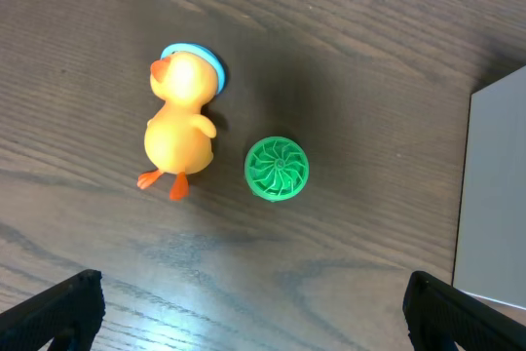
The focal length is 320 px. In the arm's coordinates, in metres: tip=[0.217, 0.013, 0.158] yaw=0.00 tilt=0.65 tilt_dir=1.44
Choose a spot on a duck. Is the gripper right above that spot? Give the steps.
Duck: at (187, 76)
Spot straight below the gripper: (228, 255)
Gap right in the image ~ -0.035 m
Gap up in the image ~ 0.133 m
Image right, in the arm's axes = (cos(yaw), sin(yaw)) = (cos(0.00), sin(0.00)) = (1.000, 0.000)
Image up, in the arm's axes = (-sin(yaw), cos(yaw)) = (0.000, 1.000)
Move = gap right * image right + gap up * image up = -0.035 * (1.000, 0.000) + 0.133 * (0.000, 1.000) = (-0.035, 0.133) m
Goal = tip + move = (0.217, 0.013) + (-0.035, 0.133) = (0.182, 0.146) m
Length of the move = sqrt((-0.035)**2 + 0.133**2) = 0.138 m
Lined up (within 0.02 m)? 0.138 >= 0.02, so no
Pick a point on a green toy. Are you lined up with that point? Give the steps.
Green toy: at (277, 161)
Spot straight below the gripper: (228, 255)
Gap right in the image ~ 0.035 m
Gap up in the image ~ 0.074 m
Image right, in the arm's axes = (cos(yaw), sin(yaw)) = (cos(0.00), sin(0.00)) = (1.000, 0.000)
Image up, in the arm's axes = (-sin(yaw), cos(yaw)) = (0.000, 1.000)
Move = gap right * image right + gap up * image up = 0.035 * (1.000, 0.000) + 0.074 * (0.000, 1.000) = (0.035, 0.074) m
Goal = tip + move = (0.217, 0.013) + (0.035, 0.074) = (0.252, 0.087) m
Length of the move = sqrt(0.035**2 + 0.074**2) = 0.082 m
Lined up (within 0.02 m)? 0.082 >= 0.02, so no
